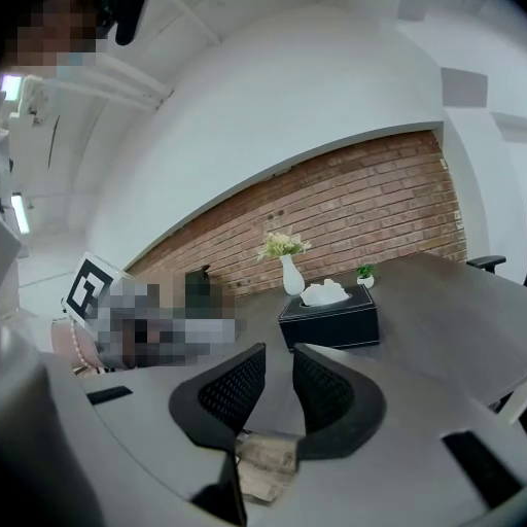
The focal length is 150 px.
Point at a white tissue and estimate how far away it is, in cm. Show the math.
Pixel: (329, 293)
Endpoints: (302, 298), (342, 288)
Span in pixels = sqrt((342 - 302)^2 + (298 - 288)^2) = 41 px
Real span: about 9.6 cm
Depth = focal length * real span / span in pixels = 150 * 9.6 / 41 = 35.1 cm
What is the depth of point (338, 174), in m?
0.762
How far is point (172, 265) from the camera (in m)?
1.281
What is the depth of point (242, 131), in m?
0.728
